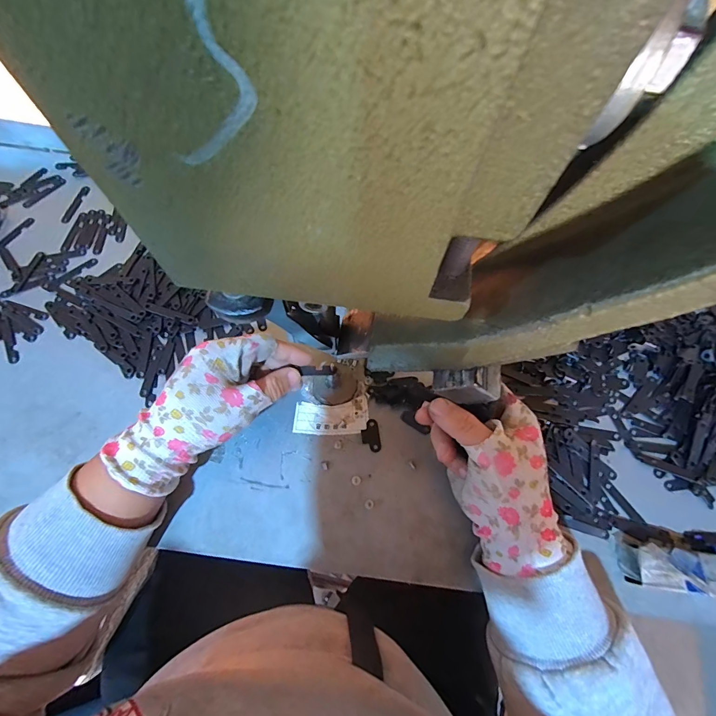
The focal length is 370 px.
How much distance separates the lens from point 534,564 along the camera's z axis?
240 mm

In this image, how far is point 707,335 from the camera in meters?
0.362

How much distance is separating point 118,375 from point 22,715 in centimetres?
23.8

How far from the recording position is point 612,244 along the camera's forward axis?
0.100 metres

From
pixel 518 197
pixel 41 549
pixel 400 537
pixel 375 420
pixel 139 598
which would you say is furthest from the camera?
pixel 139 598

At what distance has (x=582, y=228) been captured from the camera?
0.106 m

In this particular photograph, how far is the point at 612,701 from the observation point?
0.209 meters

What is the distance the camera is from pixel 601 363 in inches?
14.10

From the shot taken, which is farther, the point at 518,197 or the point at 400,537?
the point at 400,537

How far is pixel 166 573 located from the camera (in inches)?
18.04

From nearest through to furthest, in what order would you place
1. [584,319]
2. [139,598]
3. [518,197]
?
1. [518,197]
2. [584,319]
3. [139,598]

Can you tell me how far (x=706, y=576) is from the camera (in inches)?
11.02

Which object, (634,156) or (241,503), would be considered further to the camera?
(241,503)

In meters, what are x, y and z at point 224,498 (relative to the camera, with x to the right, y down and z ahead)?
(-0.114, 0.119, 0.310)

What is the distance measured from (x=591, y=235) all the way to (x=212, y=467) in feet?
1.037

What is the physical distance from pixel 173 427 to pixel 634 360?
41.6 centimetres

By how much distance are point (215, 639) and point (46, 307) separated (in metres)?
0.377

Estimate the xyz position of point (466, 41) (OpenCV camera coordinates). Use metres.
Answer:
(0.014, -0.041, 0.047)

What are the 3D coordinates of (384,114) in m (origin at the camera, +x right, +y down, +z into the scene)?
(0.004, -0.038, 0.058)

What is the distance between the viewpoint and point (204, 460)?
1.043ft

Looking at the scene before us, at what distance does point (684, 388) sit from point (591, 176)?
354 millimetres

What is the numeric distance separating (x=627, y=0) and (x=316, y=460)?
0.317 m

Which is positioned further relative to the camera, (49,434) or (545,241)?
(49,434)
